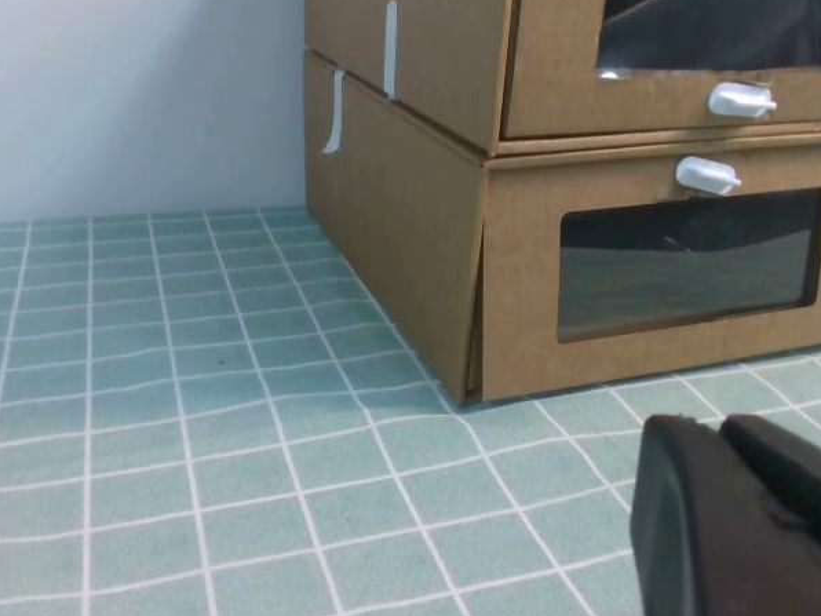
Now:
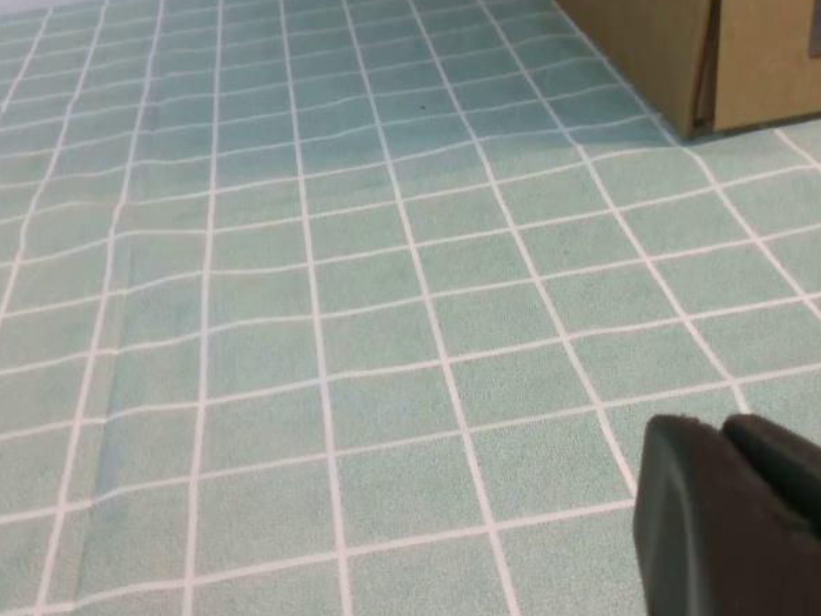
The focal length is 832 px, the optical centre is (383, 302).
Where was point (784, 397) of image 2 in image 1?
out of view
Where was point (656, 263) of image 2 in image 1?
[430, 532]
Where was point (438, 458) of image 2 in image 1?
out of view
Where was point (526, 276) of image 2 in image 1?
[309, 545]
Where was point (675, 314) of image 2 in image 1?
[446, 588]
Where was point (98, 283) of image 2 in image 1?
out of view
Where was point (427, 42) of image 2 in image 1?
[232, 297]
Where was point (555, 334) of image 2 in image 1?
[333, 611]
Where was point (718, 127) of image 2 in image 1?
[486, 398]
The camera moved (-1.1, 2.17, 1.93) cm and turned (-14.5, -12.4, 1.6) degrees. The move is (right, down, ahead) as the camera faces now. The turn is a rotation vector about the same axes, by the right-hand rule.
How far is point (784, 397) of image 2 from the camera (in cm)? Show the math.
In image 1: out of view, so can't triangulate
Depth by eye ≈ 28.8 cm
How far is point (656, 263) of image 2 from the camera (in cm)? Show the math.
In image 1: (430, 532)
Lens distortion: small
Without the rotation = (430, 532) rotated by (14.5, 12.4, -1.6) degrees = (615, 315)
Parallax in y = 315 - 263 = 52 px
Pixels from centre = 315 - 302 = 13 px
Depth = (focal length × move down - pixels from centre × move ahead) / parallax = (832 × 2.17 - 13 × 1.93) / 52 = (1805.44 - 25.09) / 52 = 1780.35 / 52 = 34.2 cm
